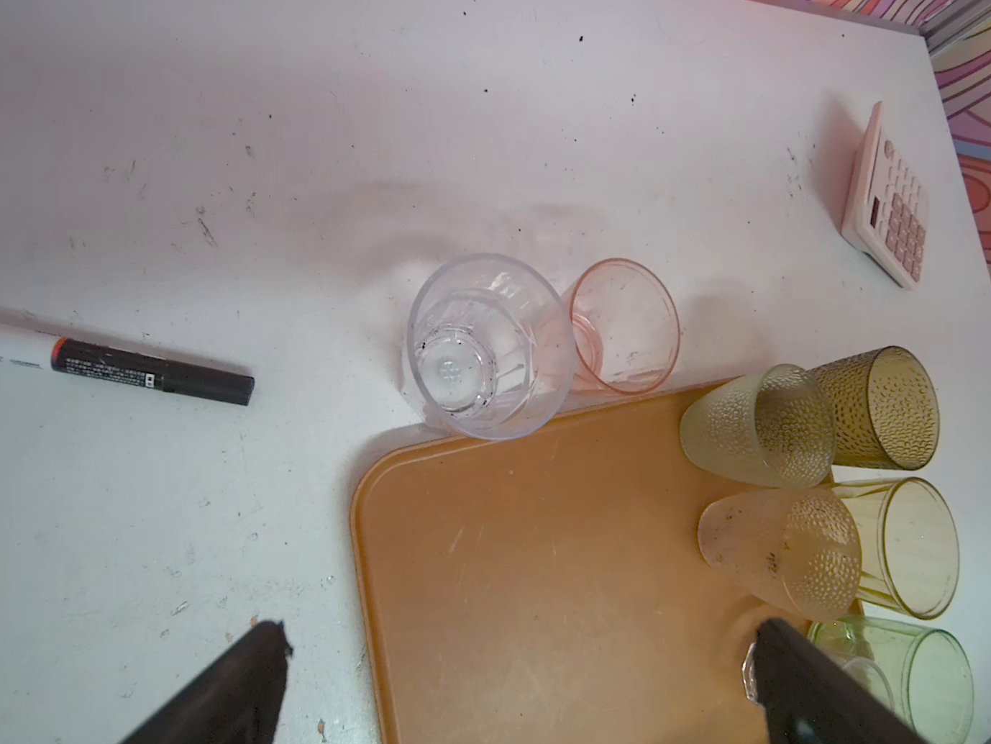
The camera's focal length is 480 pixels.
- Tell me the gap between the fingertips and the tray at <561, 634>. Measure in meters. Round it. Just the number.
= 0.24
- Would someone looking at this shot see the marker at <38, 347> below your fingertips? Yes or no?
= No.
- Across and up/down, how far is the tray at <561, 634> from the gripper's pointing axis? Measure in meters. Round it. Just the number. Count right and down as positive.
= (0.03, 0.19)
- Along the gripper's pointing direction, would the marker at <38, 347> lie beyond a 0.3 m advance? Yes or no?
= No.
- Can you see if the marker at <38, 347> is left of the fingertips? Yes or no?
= Yes.
